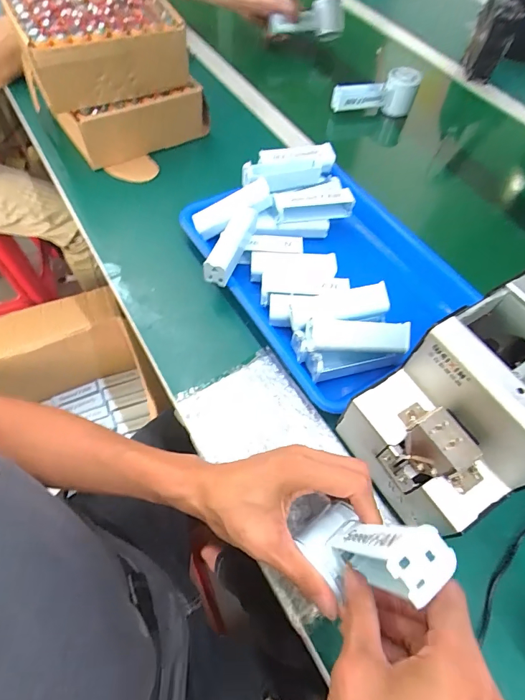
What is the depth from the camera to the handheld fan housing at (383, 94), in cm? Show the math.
Edges: (334, 87), (416, 95)
True span parallel to the image plane ≈ 14.1 cm
Apparent span = √((416 - 334)² + (95 - 87)²) = 82 px
Focal length ≈ 400 px
Depth = focal length · true span / apparent span = 400 · 14.1 / 82 = 68.8 cm
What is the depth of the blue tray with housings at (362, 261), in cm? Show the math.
Edges: (191, 204), (351, 400)
True span parallel to the image plane ≈ 30.3 cm
Apparent span = √((351 - 191)² + (400 - 204)²) = 253 px
Depth = focal length · true span / apparent span = 400 · 30.3 / 253 = 47.9 cm
